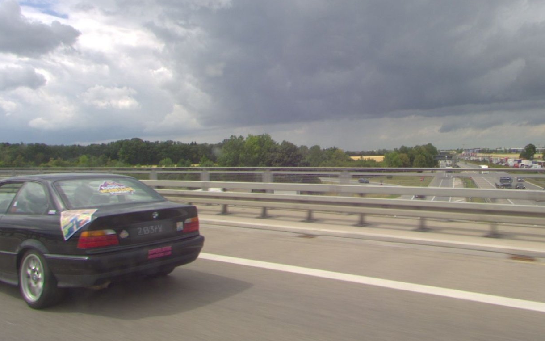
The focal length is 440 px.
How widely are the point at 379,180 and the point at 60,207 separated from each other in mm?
6859

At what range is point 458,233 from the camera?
8017mm

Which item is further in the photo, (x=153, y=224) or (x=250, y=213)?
(x=250, y=213)

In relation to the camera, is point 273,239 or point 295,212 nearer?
point 273,239

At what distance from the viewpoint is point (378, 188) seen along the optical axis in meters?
8.85

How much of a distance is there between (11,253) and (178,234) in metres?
2.01

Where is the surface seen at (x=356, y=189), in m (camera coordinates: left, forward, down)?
(-1.79, 9.17, 0.38)

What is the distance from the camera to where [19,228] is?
16.5 feet

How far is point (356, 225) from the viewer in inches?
359

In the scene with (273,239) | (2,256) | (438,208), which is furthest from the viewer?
(273,239)

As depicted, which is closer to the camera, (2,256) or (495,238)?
(2,256)

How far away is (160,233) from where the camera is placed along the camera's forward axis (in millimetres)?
4237

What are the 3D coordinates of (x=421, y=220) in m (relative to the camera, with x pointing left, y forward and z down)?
(-2.91, 8.36, 0.93)

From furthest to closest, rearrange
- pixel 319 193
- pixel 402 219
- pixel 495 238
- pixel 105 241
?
pixel 319 193, pixel 402 219, pixel 495 238, pixel 105 241

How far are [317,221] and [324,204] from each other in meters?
0.64

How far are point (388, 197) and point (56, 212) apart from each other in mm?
6708

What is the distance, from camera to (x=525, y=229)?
7973 millimetres

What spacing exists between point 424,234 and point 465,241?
84 centimetres

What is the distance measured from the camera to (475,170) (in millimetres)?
8608

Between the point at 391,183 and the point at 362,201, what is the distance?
52.4 inches

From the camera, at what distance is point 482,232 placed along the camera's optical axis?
7926 mm

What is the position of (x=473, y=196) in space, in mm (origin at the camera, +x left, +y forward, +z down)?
(-3674, 7675, 469)

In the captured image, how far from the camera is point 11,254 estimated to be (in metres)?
5.06
